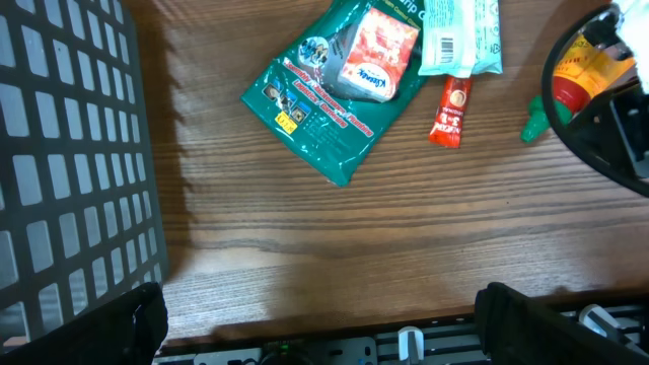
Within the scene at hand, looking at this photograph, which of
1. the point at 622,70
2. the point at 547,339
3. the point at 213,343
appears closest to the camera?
the point at 547,339

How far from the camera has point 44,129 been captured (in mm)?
185

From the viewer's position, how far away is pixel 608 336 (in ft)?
1.15

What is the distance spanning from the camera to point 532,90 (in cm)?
35.3

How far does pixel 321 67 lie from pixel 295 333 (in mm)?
295

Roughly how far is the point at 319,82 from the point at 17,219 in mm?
249

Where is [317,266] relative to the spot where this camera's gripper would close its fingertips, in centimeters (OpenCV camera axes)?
(-0.7, 6.0, 27.7)

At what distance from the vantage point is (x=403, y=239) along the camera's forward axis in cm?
37.0

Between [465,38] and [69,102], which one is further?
[465,38]

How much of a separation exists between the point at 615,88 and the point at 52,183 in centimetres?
39.2

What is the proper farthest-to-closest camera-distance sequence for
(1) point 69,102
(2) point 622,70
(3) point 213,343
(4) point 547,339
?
(3) point 213,343, (2) point 622,70, (1) point 69,102, (4) point 547,339

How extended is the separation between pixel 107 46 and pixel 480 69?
13.20 inches

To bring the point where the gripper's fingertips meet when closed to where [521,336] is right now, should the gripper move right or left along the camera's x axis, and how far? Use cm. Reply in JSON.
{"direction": "right", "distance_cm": 4.8}

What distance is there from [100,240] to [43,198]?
0.06m

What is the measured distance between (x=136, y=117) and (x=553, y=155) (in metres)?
0.43

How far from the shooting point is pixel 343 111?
1.092ft

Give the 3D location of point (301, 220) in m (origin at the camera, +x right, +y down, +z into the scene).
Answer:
(-0.026, 0.041, 0.367)

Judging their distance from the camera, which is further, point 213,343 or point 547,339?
point 213,343

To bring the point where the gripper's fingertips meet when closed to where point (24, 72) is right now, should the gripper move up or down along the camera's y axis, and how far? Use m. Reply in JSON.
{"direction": "up", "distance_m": 0.093}

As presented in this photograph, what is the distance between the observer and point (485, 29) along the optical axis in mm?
310

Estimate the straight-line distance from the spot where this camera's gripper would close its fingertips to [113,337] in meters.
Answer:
0.05

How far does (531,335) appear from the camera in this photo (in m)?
0.07

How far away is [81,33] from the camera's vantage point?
231 mm

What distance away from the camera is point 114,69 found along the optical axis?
0.27 m

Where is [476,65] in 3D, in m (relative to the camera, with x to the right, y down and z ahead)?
(0.146, -0.115, 0.317)

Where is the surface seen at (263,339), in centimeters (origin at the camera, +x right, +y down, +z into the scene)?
(-7.2, 18.1, 38.2)

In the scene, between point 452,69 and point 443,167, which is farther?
point 443,167
